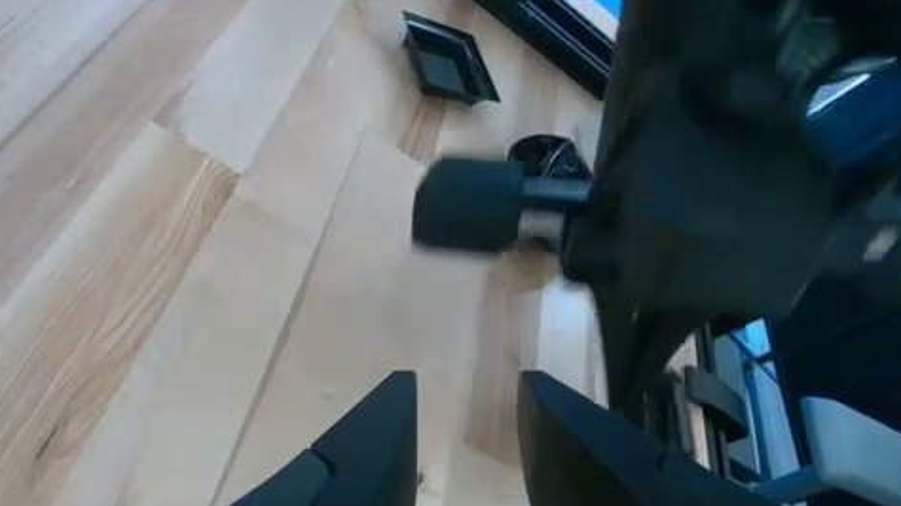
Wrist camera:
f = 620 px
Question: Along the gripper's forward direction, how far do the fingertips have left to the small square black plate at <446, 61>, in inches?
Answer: 13.2 in.

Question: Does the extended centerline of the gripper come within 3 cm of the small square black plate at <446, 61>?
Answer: No.

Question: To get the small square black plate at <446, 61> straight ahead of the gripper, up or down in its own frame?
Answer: Up.

